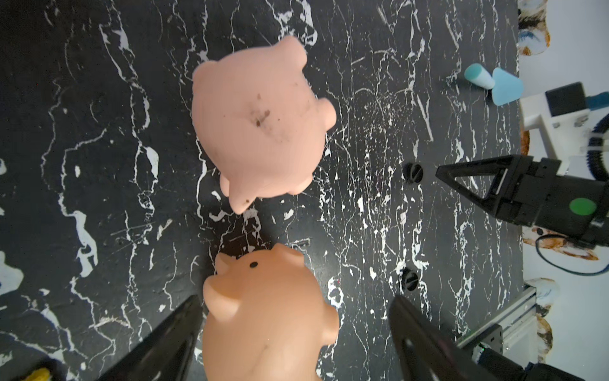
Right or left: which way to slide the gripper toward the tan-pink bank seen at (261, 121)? Left
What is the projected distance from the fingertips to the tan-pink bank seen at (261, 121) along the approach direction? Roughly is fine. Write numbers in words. Eight centimetres
